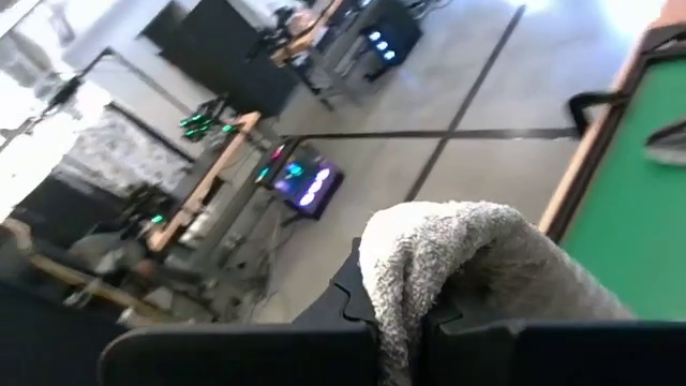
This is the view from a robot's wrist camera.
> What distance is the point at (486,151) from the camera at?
~203.4 centimeters
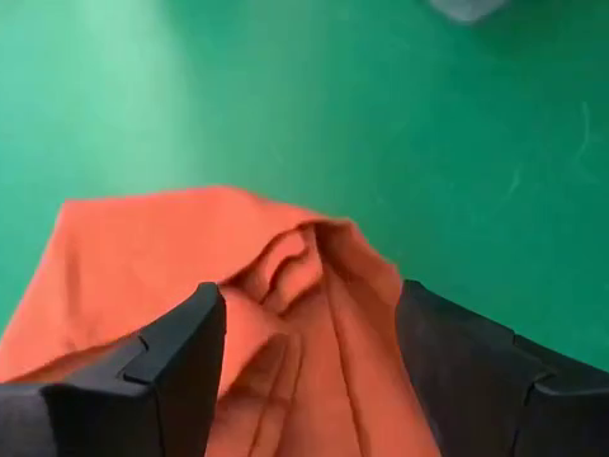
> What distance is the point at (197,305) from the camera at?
~8.7 centimeters
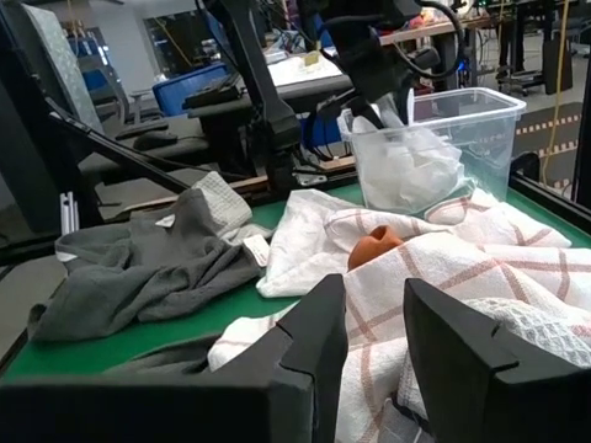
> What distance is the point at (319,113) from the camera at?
~56.7 centimeters
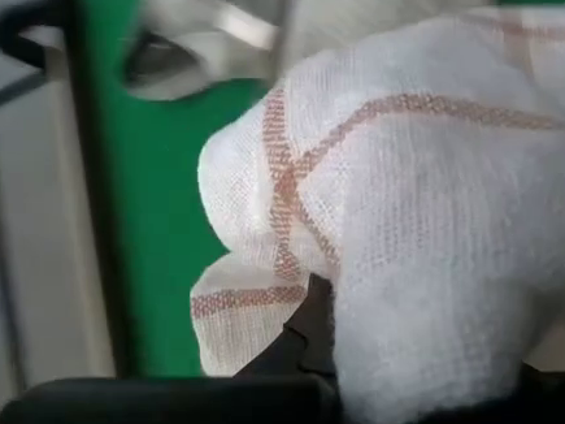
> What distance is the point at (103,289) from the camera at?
~39.3 centimeters
